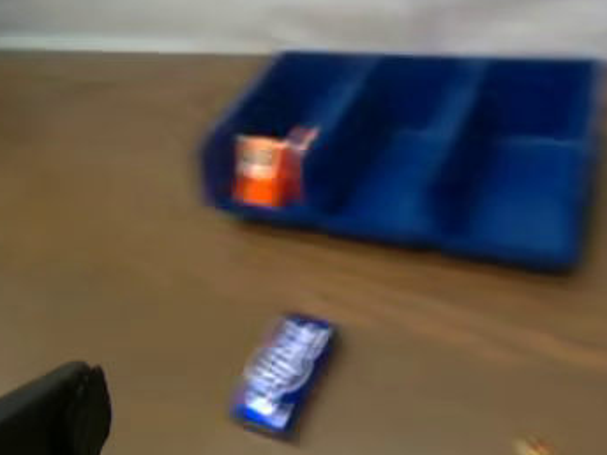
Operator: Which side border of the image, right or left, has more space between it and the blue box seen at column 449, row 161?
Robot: left
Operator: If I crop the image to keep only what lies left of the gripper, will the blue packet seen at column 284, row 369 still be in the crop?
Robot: yes
